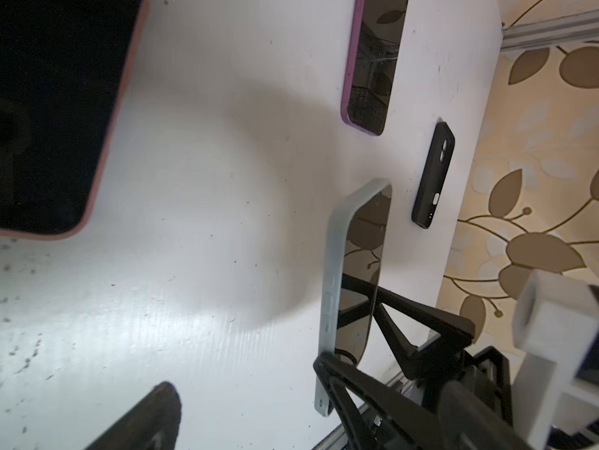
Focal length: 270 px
Looking at this frame, how far are the fingertips from the purple phone (inches)?
Answer:
11.1 inches in a straight line.
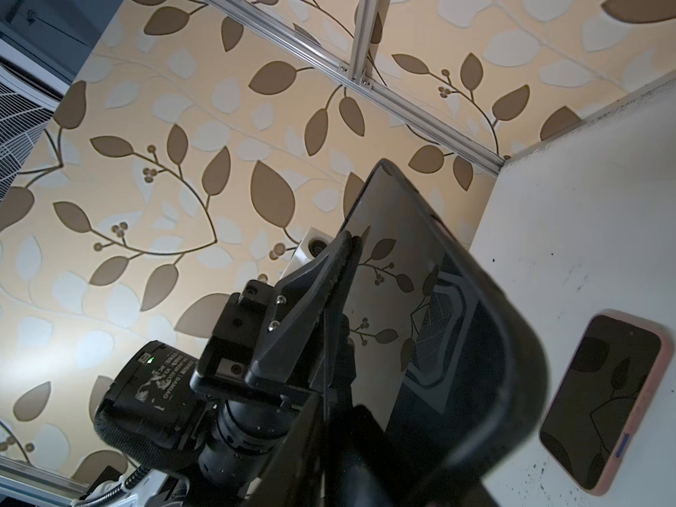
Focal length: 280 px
Looking at this frame, how far are the fingertips from the pink-cased phone (inches)?
Answer:
11.8 inches in a straight line.
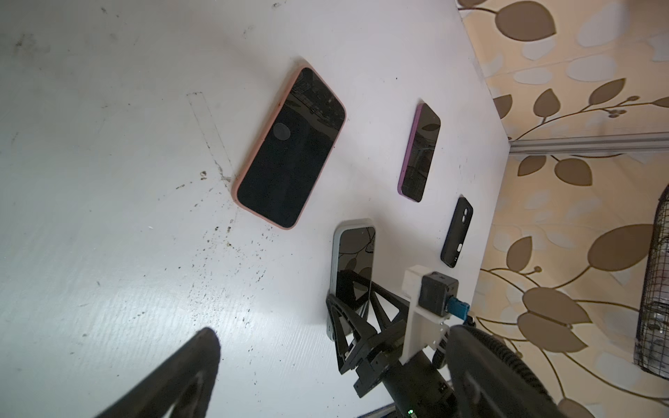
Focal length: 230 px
Looking at this frame, how far are the fingertips from the pink-cased phone at (305,66) (inches)?
Answer:
9.3 inches in a straight line.
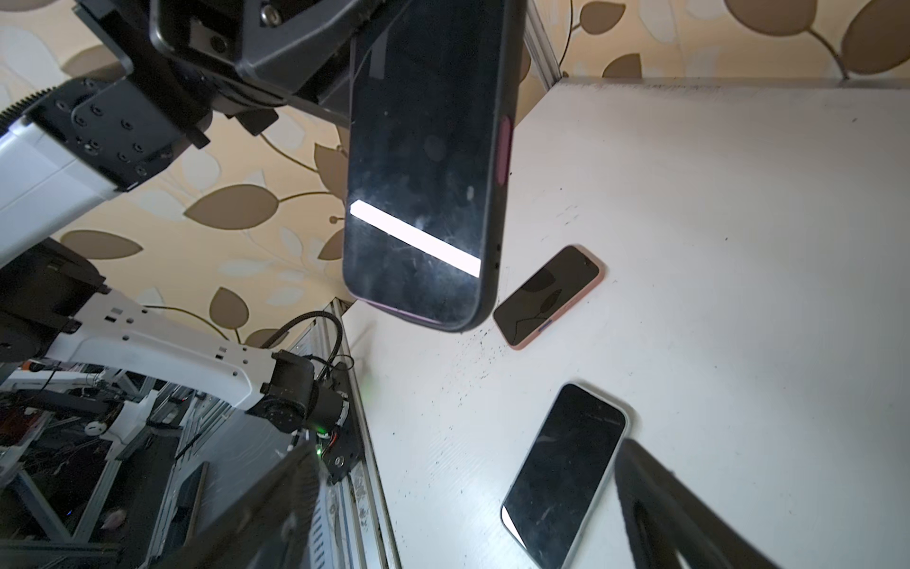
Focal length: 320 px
Looking at this frame, how far are the fingertips from the pink-cased phone (inches)?
Answer:
14.6 inches in a straight line.
